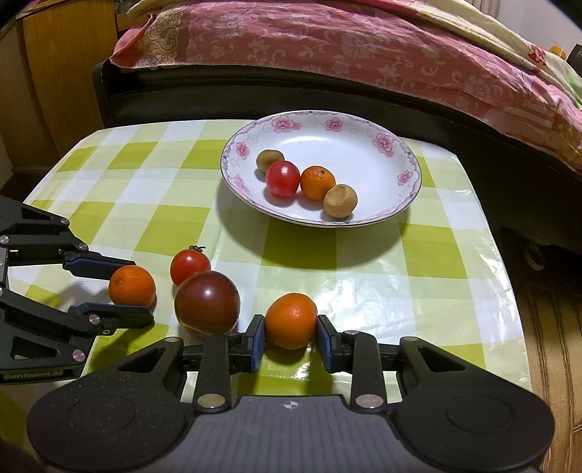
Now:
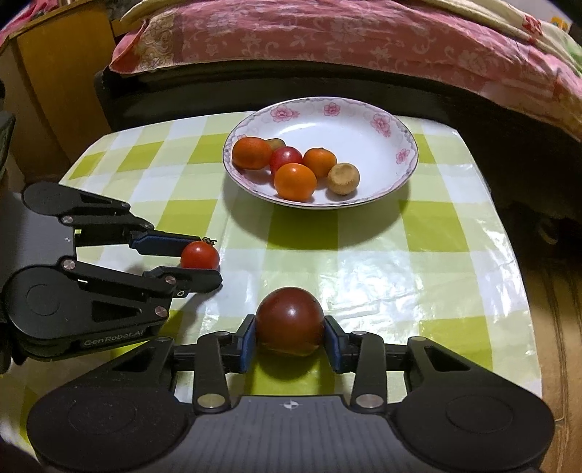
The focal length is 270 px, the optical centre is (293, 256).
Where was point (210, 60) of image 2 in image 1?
[214, 63]
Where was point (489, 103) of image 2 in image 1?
[490, 130]
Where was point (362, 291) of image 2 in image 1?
[360, 315]
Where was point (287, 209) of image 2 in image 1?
[284, 224]
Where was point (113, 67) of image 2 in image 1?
[114, 59]
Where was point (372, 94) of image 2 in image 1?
[375, 113]
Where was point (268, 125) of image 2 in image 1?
[268, 135]
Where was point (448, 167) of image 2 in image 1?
[448, 192]
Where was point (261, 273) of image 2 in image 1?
[255, 289]
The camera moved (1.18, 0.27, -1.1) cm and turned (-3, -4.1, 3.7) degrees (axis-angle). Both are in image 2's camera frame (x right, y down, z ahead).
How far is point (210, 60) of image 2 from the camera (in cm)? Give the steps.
In image 1: (214, 63)
Lens distortion: too large to triangulate
Depth ~ 28.9 cm
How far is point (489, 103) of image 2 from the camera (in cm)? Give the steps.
In image 1: (490, 130)
Lens distortion: too large to triangulate
Depth ~ 24.5 cm
